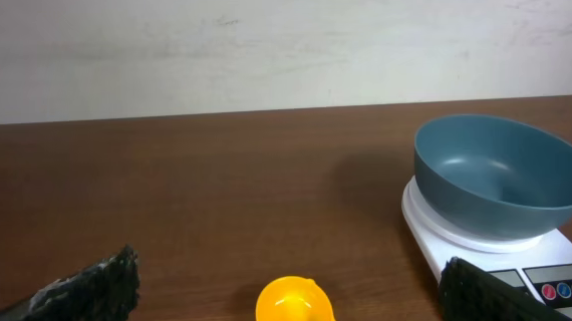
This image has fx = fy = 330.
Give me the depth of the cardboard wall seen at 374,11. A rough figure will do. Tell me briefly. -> I can't find the cardboard wall in this picture.
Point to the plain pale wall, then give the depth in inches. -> 273,37, 23 in
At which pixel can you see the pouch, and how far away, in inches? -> I can't spot any pouch.
